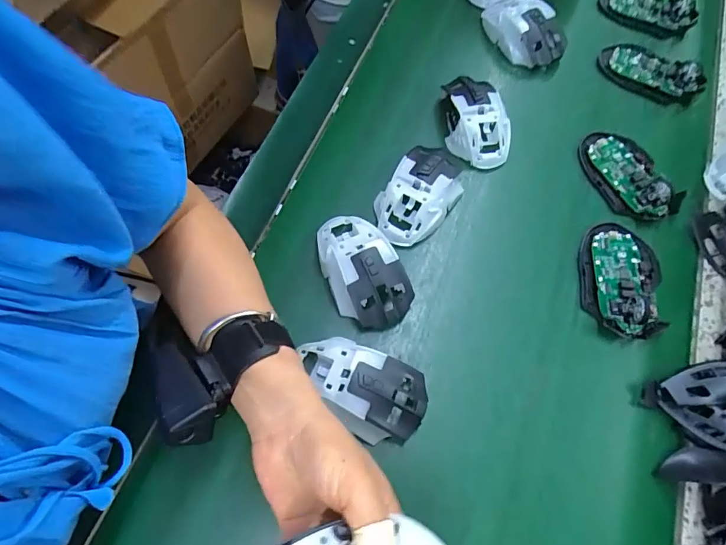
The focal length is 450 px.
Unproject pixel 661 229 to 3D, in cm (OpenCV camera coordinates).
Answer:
(29.7, -4.3, 44.3)

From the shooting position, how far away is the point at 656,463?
1.157 feet

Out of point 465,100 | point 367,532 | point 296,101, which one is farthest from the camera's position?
point 296,101

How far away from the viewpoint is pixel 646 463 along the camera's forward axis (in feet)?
1.158

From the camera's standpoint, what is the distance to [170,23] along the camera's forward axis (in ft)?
2.936

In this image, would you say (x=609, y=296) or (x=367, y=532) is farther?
(x=609, y=296)

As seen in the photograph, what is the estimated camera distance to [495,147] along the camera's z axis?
46.5 centimetres

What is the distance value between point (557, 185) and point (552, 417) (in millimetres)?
232

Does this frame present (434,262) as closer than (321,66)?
Yes

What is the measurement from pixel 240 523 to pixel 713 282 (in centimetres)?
46.7

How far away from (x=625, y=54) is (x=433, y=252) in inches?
14.17

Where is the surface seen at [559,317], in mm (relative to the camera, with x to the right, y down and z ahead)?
(179, 41, 406)

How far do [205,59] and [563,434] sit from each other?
100.5 cm

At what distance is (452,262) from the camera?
1.399 ft

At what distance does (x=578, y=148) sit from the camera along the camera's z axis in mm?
477

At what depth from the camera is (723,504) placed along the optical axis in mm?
336

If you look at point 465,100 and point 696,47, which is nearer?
point 465,100

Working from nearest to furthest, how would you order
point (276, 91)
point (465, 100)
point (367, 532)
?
1. point (367, 532)
2. point (465, 100)
3. point (276, 91)

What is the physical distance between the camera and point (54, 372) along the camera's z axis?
21.7 cm

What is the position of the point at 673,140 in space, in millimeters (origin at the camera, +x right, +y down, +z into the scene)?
(342, -145, 491)

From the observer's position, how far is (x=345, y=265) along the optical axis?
1.286ft

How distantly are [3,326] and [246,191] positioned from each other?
0.266m

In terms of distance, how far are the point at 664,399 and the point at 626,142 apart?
27.6 cm
